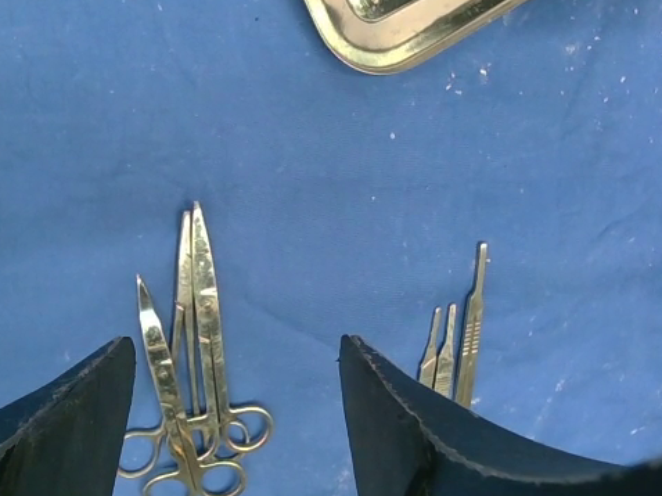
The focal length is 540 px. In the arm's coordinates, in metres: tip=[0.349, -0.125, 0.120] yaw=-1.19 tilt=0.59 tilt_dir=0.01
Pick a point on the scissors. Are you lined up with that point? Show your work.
Scissors: pixel (190, 473)
Going straight down, the gripper lands at: (195, 247)
Error right in the image ≈ -0.004 m
Error up in the image ≈ -0.121 m
Image right, in the arm's axes = (cos(yaw), sin(yaw)) = (cos(-1.19), sin(-1.19)) = (0.372, -0.928)
Image up, in the arm's axes = (-sin(yaw), cos(yaw)) = (0.928, 0.372)
Move = error right × image right + error up × image up = -0.004 × (0.372, -0.928) + (-0.121) × (0.928, 0.372) = (-0.114, -0.041) m
New position = tip + move = (0.349, -0.125) + (-0.114, -0.041) = (0.235, -0.166) m
Length of the move = √((-0.114)² + (-0.041)²) = 0.121 m
Lined up (within 0.02 m)? 0.121 ≥ 0.02, so no
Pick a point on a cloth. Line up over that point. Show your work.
Cloth: pixel (39, 82)
Going straight down, the gripper lands at: (195, 247)
Error right in the image ≈ -0.057 m
Error up in the image ≈ 0.068 m
Image right, in the arm's axes = (cos(yaw), sin(yaw)) = (cos(-1.19), sin(-1.19)) = (0.372, -0.928)
Image up, in the arm's axes = (-sin(yaw), cos(yaw)) = (0.928, 0.372)
Move = error right × image right + error up × image up = -0.057 × (0.372, -0.928) + 0.068 × (0.928, 0.372) = (0.042, 0.078) m
New position = tip + move = (0.349, -0.125) + (0.042, 0.078) = (0.391, -0.047) m
Length of the move = √(0.042² + 0.078²) = 0.089 m
Lined up before the move (within 0.02 m)? 0.089 ≥ 0.02, so no
